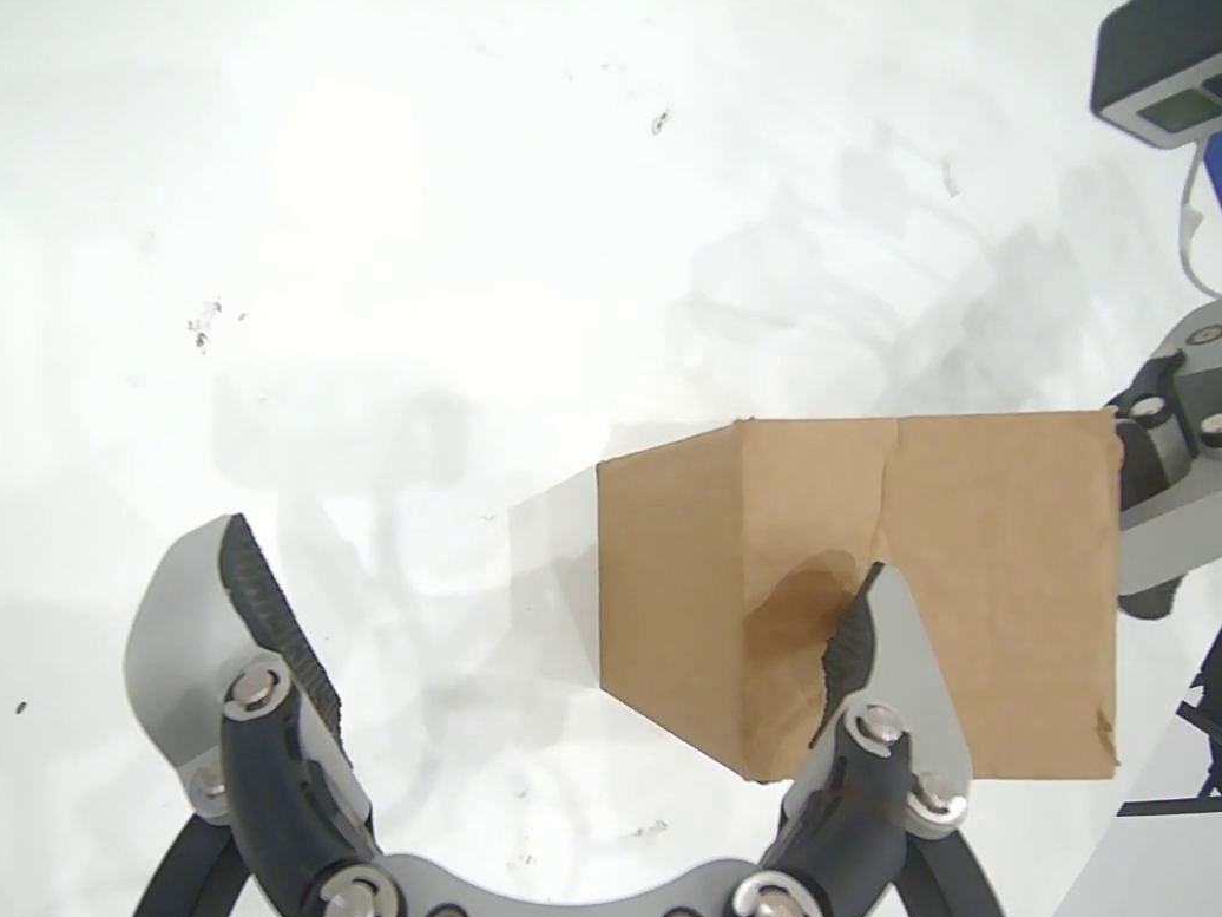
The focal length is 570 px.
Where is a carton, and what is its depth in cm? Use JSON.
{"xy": [934, 565], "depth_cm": 12.0}
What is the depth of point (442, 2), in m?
0.178
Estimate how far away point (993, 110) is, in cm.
27.3
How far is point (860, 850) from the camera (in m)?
0.066
